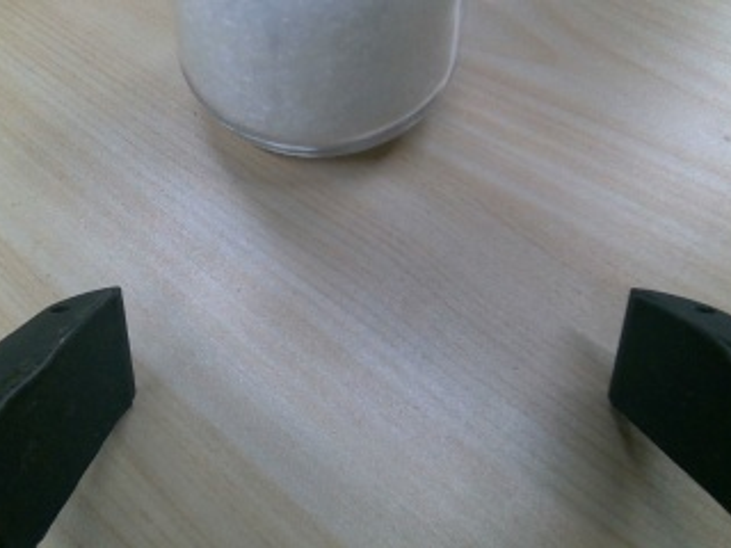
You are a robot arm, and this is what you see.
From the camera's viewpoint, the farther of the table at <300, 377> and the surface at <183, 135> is the surface at <183, 135>.
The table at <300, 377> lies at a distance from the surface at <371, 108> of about 3.0 inches.
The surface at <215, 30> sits 4.8 inches from the camera.
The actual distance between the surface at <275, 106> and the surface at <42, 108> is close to 3.6 inches.
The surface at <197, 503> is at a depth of 4.4 inches.
